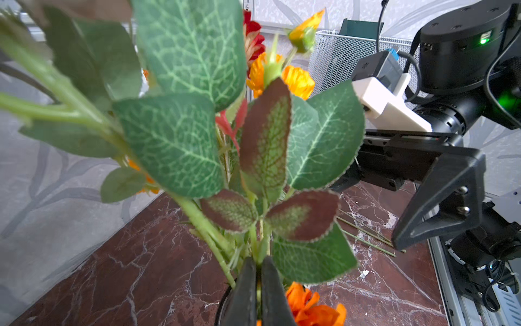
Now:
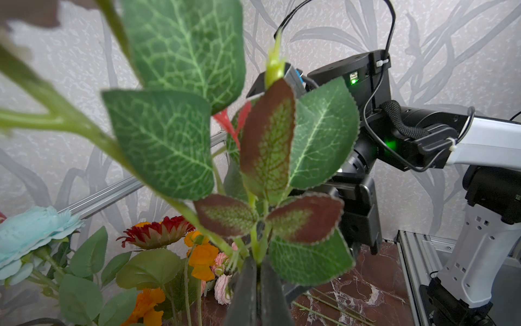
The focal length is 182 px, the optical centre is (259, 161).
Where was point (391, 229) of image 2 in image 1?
hidden
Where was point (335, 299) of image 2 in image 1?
[353, 219]
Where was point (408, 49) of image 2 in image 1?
out of view
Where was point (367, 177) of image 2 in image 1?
moved
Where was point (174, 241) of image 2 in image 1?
hidden
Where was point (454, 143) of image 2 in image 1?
out of view
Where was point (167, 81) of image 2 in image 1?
moved
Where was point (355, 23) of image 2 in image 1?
out of view
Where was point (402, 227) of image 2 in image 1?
hidden
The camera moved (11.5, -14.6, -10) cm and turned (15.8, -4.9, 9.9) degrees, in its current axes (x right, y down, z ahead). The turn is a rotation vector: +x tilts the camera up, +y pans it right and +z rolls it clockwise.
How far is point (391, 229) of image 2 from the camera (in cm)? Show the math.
Match in image 1: hidden, so can't triangulate
Depth by eye ≈ 73.3 cm
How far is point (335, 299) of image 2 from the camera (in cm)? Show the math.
Match in image 1: (353, 219)
Lens distortion: small, but non-square pixels can throw off triangulation
Depth by eye ≈ 53.5 cm
